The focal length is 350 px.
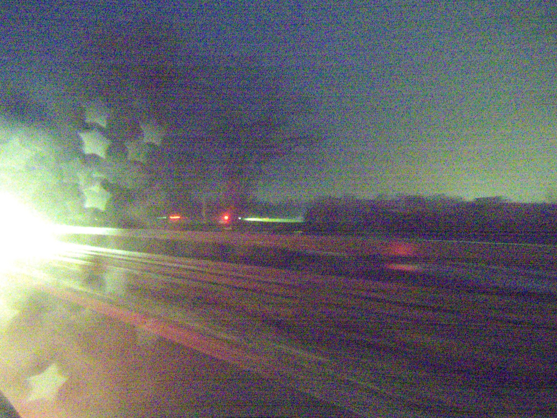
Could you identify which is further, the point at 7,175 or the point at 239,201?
the point at 7,175

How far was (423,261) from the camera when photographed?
3504 mm

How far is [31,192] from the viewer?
23863mm

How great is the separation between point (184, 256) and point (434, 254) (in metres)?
19.1

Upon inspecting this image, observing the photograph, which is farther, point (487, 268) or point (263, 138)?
point (263, 138)

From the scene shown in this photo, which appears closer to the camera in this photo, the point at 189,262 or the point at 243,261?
the point at 189,262

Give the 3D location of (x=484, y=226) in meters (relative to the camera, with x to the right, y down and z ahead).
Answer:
(33.45, 2.78, 58.86)

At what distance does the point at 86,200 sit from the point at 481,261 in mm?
33518

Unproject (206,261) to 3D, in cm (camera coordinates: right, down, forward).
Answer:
(-383, 271, 1819)

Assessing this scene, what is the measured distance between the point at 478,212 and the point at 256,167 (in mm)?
52942

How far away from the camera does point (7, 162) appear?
94.2 ft

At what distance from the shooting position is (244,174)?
19018 millimetres

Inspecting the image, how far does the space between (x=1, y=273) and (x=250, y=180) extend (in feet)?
39.7

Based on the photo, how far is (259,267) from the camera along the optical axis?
58.1ft

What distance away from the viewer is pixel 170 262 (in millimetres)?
15327

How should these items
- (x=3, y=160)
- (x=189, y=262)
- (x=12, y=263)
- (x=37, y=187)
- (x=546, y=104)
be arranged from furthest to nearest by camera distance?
(x=3, y=160)
(x=37, y=187)
(x=189, y=262)
(x=12, y=263)
(x=546, y=104)

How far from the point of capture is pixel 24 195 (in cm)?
2349

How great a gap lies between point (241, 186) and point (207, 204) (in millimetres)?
61646

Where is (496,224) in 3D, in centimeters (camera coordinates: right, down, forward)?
(3456, 231, 5755)

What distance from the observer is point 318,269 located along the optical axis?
58.9 ft

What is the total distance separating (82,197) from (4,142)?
9372 mm

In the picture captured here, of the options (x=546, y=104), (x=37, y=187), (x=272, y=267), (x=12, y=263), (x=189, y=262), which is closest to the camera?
(x=546, y=104)

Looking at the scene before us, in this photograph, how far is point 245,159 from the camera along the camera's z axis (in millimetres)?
16279
